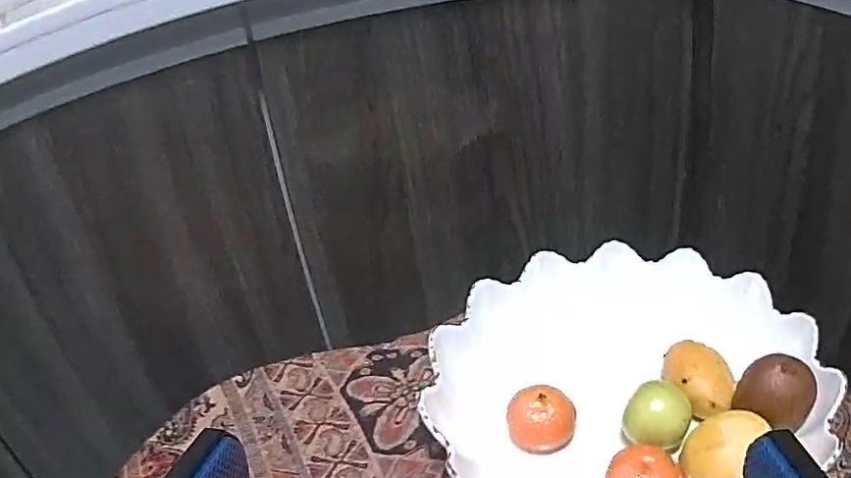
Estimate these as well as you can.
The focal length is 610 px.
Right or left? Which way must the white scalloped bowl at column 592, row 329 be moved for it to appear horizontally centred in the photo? Left
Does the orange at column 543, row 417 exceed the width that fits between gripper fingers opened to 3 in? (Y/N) N
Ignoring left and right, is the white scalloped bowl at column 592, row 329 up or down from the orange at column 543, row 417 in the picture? Up
